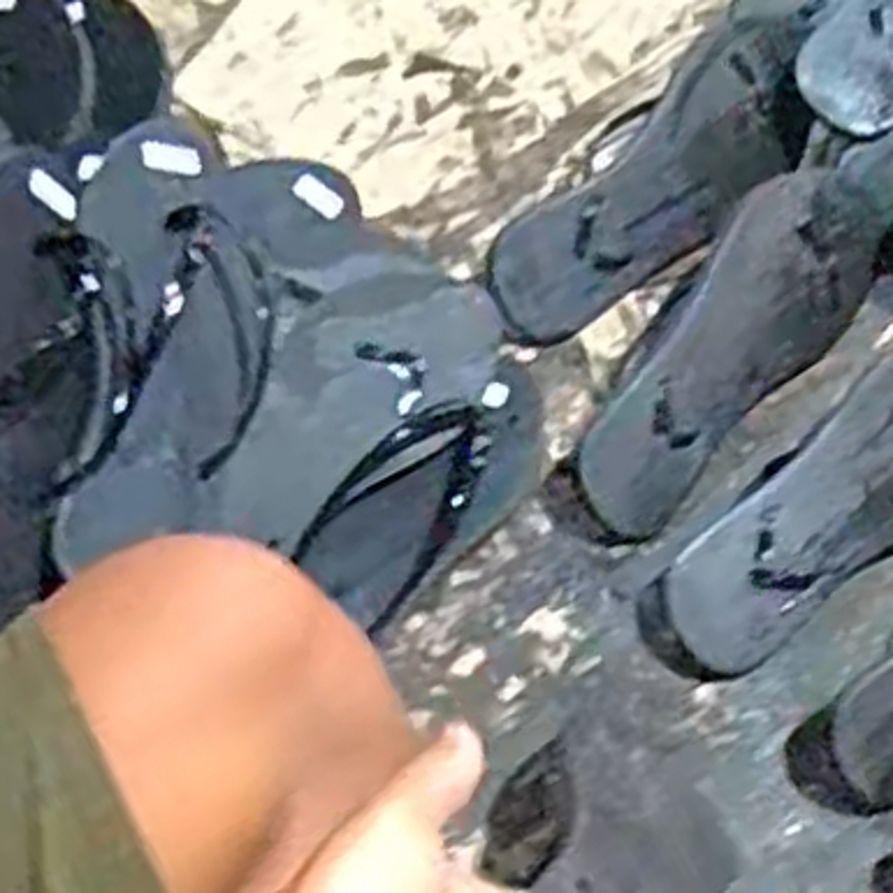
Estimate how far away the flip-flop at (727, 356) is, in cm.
75.3
